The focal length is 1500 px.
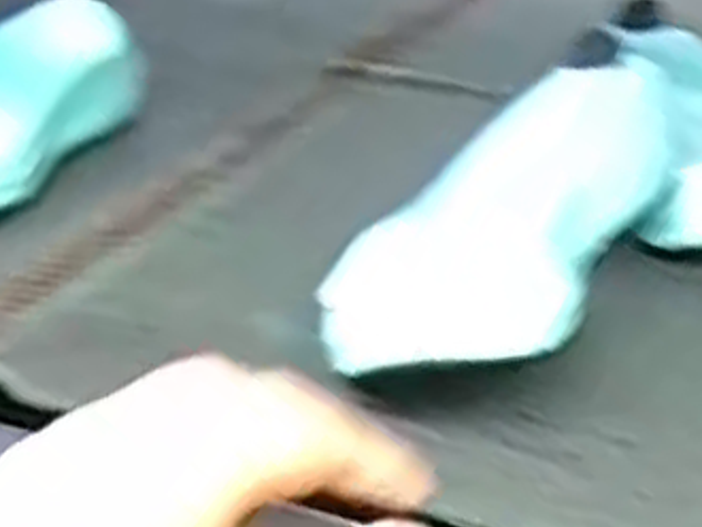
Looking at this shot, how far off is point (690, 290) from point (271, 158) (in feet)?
0.624

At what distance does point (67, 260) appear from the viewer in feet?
1.738

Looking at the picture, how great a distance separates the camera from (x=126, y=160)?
0.637 metres

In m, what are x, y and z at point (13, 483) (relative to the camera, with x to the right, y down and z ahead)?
(-0.073, 0.048, 0.332)

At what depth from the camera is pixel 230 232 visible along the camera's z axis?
1.899 feet

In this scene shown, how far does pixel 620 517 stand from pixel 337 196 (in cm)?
26.2

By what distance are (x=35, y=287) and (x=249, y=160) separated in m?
0.127

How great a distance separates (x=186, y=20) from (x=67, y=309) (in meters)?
0.384

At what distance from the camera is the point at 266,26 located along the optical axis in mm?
896

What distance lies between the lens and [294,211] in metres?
0.606

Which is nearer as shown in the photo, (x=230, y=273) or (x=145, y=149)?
(x=230, y=273)

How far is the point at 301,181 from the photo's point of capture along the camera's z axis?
2.023 feet

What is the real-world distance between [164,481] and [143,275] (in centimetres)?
22.9

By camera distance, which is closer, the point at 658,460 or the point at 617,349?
the point at 658,460

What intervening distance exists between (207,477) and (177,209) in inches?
10.34

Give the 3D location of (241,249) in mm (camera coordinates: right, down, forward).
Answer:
(-41, -5, 578)

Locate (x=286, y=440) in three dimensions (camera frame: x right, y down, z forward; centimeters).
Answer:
(-1.4, 3.9, 32.9)

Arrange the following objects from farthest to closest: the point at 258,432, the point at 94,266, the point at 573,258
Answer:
the point at 94,266 → the point at 573,258 → the point at 258,432

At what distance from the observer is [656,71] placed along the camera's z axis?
1.798 feet

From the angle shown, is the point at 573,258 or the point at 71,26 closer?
the point at 573,258

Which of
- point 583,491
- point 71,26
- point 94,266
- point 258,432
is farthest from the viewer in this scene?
point 71,26

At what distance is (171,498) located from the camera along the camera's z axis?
314 millimetres

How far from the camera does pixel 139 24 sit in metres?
0.808
